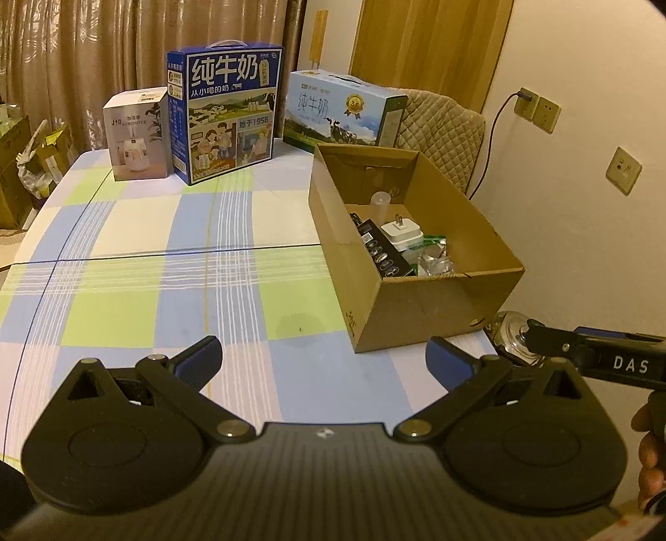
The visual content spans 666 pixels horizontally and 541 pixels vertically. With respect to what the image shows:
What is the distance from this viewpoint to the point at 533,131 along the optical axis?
71.3 centimetres

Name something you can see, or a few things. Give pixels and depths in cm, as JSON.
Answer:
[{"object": "checked worktop", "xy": [137, 266], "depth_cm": 42.3}, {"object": "white plug", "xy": [402, 233], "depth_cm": 49.5}]

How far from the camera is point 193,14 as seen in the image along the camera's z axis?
3.409ft

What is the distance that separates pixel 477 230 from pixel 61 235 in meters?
0.73

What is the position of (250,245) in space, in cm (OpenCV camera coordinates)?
(-12.2, -3.1, 49.7)

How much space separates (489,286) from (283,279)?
28.4cm

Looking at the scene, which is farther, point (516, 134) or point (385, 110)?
point (516, 134)

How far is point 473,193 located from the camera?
101.1 centimetres

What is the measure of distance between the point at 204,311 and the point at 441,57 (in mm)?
924

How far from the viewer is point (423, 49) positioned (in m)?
0.72

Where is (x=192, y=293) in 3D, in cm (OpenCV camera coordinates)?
(-18.6, 4.1, 40.8)

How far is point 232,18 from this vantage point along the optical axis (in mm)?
1106

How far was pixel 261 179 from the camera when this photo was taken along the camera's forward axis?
2.133 ft

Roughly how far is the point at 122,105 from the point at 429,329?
26.56 inches

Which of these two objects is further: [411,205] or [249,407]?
[411,205]

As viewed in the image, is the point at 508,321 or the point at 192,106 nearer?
the point at 192,106

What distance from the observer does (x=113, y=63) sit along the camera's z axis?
106.7 centimetres

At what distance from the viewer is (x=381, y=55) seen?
715mm
